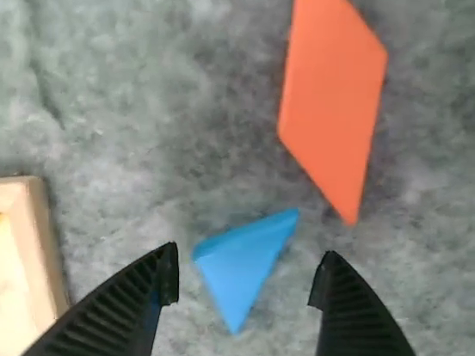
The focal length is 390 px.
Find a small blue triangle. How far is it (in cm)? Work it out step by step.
Position in the image: (245, 267)
Endpoints: (207, 239), (270, 274)
Size in the image = √((270 − 207)² + (274 − 239)²) = 72 px
True size ≈ 2.3 cm
Distance = focal length × true size / size in the image = 390 × 2.3 / 72 = 12.5 cm
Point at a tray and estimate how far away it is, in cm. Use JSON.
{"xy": [40, 235], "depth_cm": 13.2}
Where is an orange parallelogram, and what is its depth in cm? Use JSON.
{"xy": [330, 97], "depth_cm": 10.6}
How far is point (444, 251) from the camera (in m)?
0.119
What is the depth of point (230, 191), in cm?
12.5
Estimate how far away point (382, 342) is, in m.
0.086
